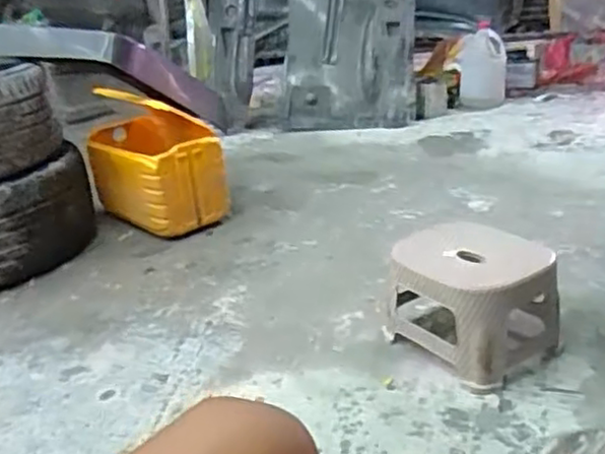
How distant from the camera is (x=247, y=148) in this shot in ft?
8.184

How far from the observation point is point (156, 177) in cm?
176.3

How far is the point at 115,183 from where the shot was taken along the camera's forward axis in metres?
1.893

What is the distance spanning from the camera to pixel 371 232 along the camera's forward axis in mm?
1786

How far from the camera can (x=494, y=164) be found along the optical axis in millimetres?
2186

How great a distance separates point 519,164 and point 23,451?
168.0 cm

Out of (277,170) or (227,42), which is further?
(227,42)

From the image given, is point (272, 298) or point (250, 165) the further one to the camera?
point (250, 165)

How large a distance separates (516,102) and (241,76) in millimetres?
1082

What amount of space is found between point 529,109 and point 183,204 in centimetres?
149.4

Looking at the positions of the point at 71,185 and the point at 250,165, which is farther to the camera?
the point at 250,165

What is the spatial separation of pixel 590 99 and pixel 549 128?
0.343 metres

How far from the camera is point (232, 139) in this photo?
2592mm

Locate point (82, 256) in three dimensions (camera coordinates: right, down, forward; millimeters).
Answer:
(-583, 78, 1829)

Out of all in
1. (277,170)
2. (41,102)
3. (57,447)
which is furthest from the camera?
(277,170)

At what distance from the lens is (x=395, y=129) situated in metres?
2.641

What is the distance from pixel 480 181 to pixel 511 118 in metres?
0.651

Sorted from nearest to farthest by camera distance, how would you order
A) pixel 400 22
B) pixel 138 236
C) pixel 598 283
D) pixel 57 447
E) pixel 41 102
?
pixel 57 447
pixel 598 283
pixel 41 102
pixel 138 236
pixel 400 22

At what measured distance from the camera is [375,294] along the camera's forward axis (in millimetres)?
1489

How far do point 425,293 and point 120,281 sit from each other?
2.656 feet

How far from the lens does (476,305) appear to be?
1.109m

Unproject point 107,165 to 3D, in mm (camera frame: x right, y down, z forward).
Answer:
(-536, -170, 1901)

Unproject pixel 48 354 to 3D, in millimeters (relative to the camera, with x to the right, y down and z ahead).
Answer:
(-502, 252, 1353)
